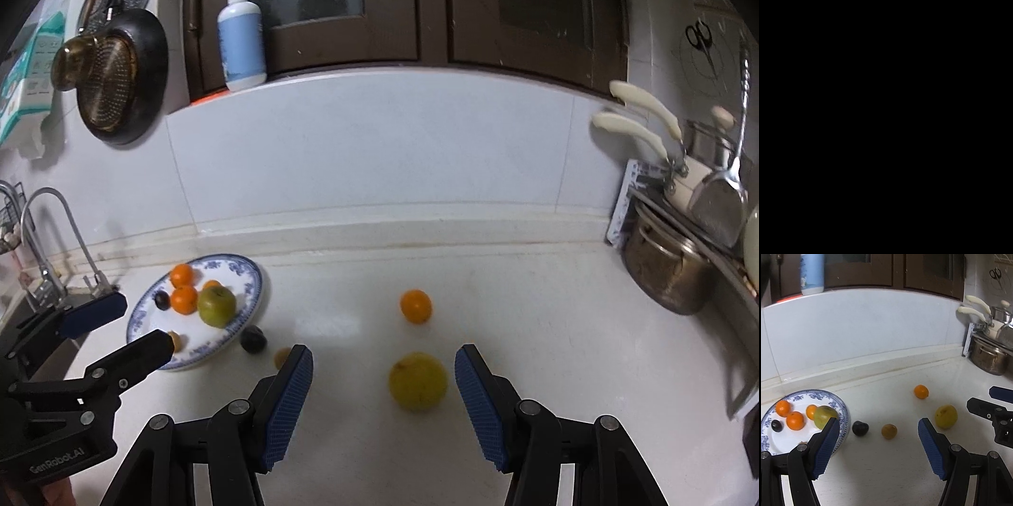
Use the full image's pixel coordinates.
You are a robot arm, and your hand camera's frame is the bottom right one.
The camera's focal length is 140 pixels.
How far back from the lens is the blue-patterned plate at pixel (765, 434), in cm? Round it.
About 20 cm from the camera.
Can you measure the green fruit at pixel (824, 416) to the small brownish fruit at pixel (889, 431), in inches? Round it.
~5 in
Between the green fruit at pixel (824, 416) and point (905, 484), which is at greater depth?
The green fruit at pixel (824, 416) is farther.
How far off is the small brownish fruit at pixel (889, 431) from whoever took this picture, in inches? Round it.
9 in from the camera.
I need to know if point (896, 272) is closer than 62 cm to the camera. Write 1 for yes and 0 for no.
1
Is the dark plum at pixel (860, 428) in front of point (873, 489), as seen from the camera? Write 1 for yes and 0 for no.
0
